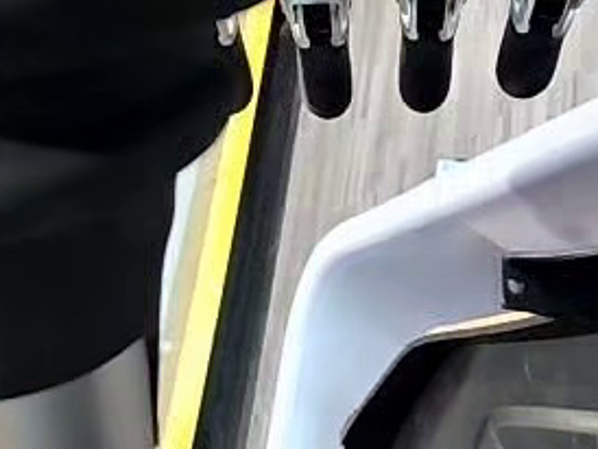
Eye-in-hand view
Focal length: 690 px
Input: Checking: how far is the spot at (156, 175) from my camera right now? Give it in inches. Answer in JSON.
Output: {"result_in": 2.5}
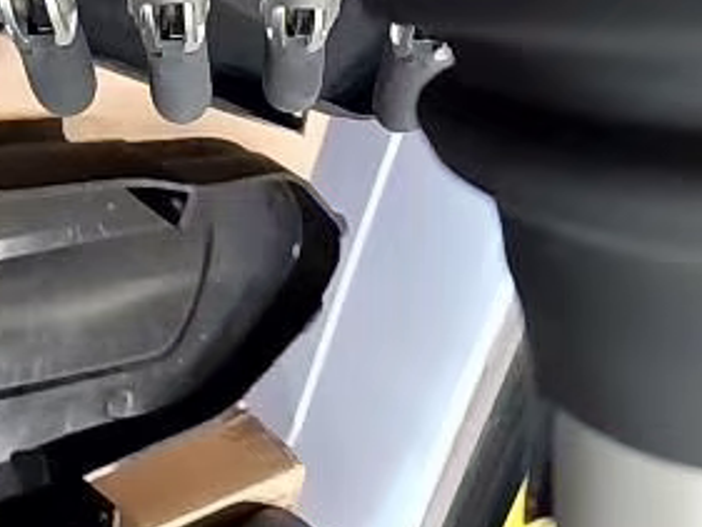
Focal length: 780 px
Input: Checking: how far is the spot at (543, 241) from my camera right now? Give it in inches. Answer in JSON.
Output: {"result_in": 2.5}
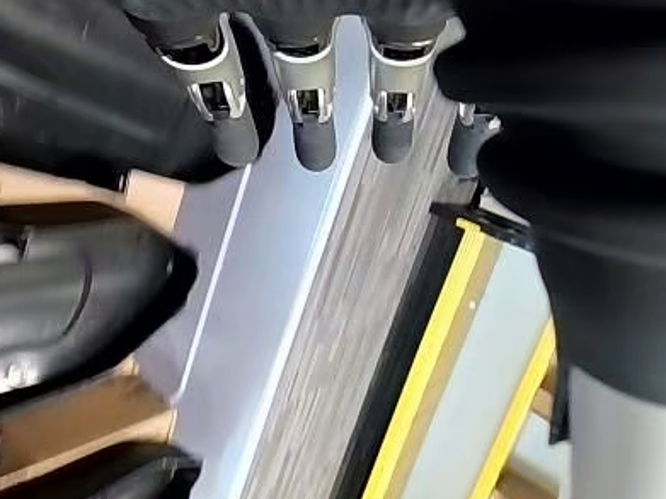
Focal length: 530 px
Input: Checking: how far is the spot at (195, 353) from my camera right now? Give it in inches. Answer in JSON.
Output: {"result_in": 19.3}
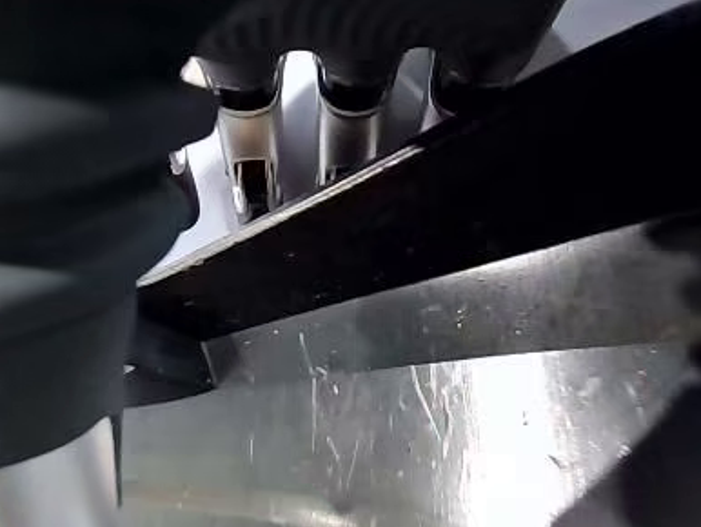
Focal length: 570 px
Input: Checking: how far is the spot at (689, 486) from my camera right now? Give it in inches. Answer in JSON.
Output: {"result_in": 3.8}
